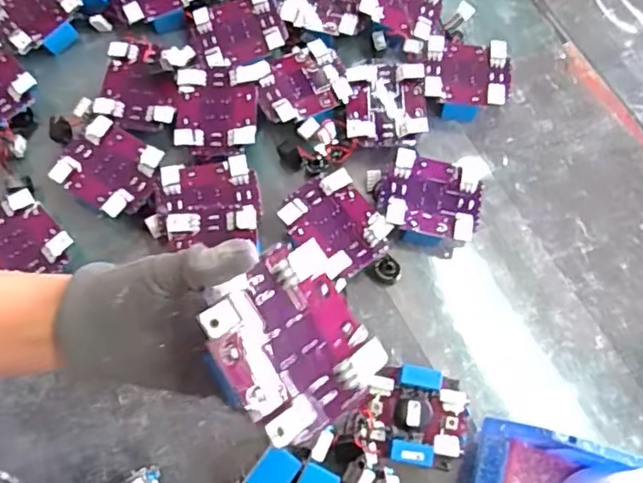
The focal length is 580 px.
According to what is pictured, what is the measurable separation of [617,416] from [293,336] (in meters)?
0.38

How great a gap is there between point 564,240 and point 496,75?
18.8 cm

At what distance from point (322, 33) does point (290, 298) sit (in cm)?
41.1

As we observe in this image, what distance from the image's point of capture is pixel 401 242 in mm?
596

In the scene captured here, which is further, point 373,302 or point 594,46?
point 594,46

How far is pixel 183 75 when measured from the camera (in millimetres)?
618

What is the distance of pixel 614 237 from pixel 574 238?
0.136 ft

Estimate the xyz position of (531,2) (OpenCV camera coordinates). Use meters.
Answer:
(0.251, -0.286, 0.691)

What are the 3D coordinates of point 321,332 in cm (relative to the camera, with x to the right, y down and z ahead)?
(0.0, 5.3, 33.4)

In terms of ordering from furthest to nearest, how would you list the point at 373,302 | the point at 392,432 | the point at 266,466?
the point at 373,302, the point at 392,432, the point at 266,466

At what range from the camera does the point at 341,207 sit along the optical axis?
1.860ft

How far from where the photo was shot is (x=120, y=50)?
0.62 m

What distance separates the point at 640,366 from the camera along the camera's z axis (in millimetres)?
554

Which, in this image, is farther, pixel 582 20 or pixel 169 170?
pixel 582 20

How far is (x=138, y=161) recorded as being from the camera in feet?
1.94

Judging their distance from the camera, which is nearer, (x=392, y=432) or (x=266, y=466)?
(x=266, y=466)

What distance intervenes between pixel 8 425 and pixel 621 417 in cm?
56.4

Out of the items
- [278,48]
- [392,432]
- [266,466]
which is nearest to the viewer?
[266,466]

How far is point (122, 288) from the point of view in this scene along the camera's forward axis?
322 millimetres

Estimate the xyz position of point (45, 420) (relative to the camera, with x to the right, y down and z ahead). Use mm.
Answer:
(-252, 163, 529)

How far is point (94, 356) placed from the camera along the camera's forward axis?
331 millimetres

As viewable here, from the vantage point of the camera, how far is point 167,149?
1.963 ft

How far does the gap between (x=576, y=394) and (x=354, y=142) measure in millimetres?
327
